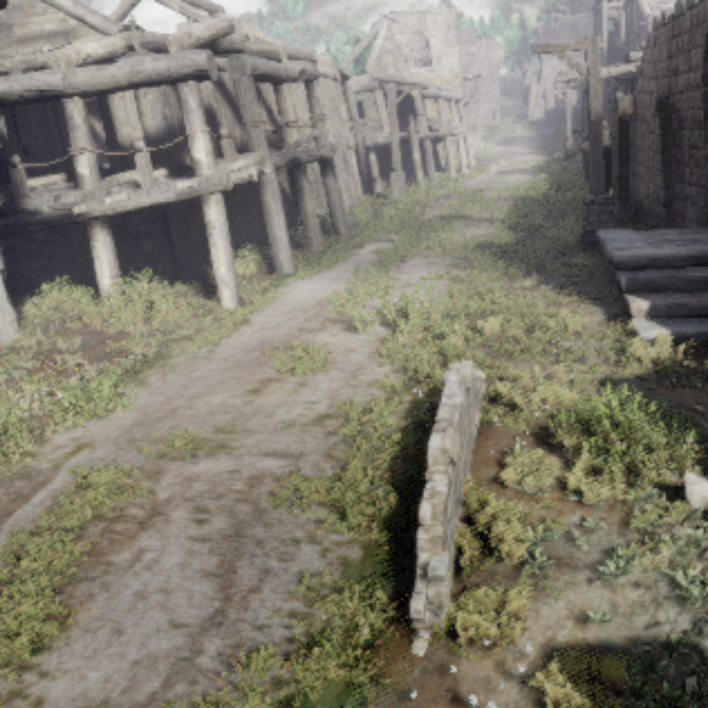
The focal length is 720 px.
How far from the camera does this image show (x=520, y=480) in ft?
23.6

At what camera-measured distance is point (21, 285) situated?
59.4 ft

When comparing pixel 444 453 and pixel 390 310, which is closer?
pixel 444 453

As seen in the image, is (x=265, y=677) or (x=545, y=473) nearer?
(x=265, y=677)

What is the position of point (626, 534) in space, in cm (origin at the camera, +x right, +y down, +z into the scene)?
(240, 155, 632)

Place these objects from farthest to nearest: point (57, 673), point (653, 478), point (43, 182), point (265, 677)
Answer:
1. point (43, 182)
2. point (653, 478)
3. point (57, 673)
4. point (265, 677)

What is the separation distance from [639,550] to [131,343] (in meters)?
9.15

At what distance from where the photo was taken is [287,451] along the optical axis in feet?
26.7

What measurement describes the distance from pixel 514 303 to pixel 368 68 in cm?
2660

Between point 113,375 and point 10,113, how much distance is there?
29.6 feet

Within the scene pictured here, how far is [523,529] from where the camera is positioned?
634 cm

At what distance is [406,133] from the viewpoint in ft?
115

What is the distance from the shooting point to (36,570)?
6.86m

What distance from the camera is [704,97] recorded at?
13.1m

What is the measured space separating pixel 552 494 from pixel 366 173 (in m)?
26.7

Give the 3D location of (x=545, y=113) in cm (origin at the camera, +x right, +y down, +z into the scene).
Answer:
(1997, -2511, 7004)

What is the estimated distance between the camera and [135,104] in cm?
1606

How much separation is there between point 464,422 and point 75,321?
9310mm

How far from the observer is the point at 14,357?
12770 mm

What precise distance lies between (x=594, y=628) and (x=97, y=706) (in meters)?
3.43

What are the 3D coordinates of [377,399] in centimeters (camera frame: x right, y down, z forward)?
(33, 51, 888)

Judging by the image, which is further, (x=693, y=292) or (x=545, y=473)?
(x=693, y=292)

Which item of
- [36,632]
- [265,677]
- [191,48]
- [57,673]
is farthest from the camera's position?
[191,48]
